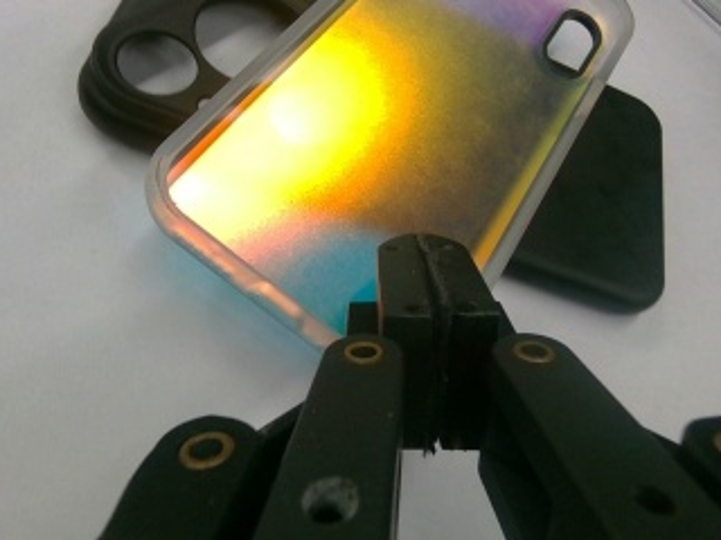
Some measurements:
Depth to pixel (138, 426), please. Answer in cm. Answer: 10.2 cm
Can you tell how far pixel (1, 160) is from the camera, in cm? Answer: 11.1 cm
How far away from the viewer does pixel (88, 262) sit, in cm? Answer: 10.9 cm
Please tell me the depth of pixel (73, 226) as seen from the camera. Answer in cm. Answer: 11.1 cm
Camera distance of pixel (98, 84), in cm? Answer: 11.1 cm
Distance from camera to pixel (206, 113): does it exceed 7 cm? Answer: yep
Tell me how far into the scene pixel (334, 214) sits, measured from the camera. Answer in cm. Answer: 10.5 cm
